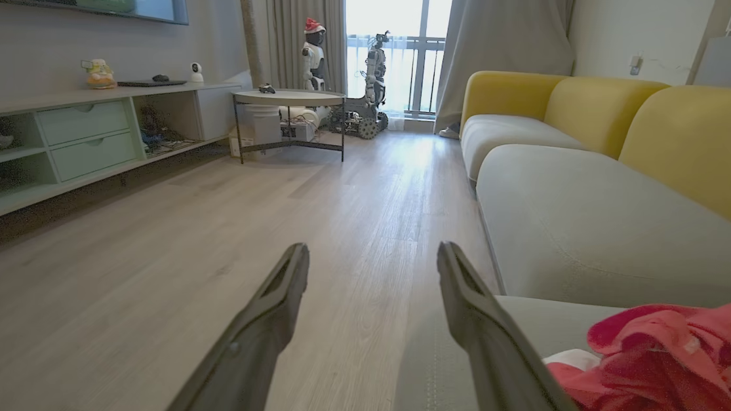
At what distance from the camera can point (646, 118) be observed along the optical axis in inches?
50.83

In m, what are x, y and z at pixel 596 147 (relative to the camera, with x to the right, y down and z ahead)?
(1.160, -0.289, 1.603)

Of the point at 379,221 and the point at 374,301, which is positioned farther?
the point at 379,221

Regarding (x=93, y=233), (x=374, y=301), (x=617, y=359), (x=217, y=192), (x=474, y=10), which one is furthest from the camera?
(x=474, y=10)

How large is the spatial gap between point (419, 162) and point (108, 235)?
1894 millimetres

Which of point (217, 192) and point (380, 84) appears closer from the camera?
point (217, 192)

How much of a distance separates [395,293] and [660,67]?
1.909m

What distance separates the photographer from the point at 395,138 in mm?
3292

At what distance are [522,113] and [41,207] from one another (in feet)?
10.119

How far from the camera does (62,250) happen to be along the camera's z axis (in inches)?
47.71

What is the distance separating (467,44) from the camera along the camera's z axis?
3.127 meters

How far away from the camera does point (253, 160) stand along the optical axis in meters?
2.390

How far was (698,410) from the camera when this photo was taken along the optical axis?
20.8cm

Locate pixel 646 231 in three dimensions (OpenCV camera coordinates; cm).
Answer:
(61.1, 5.6, 69.3)

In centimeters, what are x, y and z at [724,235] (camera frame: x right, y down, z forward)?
(79.6, 6.7, 68.8)

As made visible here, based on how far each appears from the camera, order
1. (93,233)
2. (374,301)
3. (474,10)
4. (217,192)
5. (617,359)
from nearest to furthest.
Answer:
(617,359) → (374,301) → (93,233) → (217,192) → (474,10)

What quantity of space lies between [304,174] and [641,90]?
1815 mm

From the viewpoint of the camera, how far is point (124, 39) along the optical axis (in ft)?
6.169

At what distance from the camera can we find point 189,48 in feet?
7.725

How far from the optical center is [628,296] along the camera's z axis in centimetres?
56.5

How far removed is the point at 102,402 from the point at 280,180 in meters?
1.431

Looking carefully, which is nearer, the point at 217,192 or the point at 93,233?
the point at 93,233

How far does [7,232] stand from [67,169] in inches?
13.63
